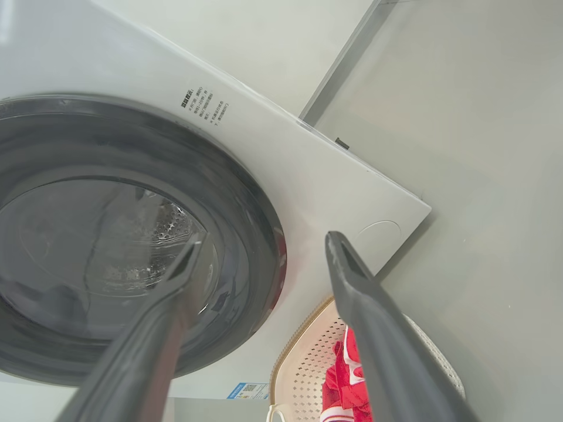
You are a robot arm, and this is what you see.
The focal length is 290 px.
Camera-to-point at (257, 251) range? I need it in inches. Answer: 17.4 inches
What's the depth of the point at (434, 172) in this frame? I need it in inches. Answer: 23.5 inches
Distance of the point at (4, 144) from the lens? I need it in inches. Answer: 11.4 inches
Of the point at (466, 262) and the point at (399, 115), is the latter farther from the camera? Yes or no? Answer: yes
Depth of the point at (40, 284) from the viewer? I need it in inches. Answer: 16.5 inches
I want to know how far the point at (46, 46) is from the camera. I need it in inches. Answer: 11.4 inches
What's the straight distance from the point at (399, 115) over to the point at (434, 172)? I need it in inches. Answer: 8.8 inches
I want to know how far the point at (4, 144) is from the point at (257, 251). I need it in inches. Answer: 12.5 inches
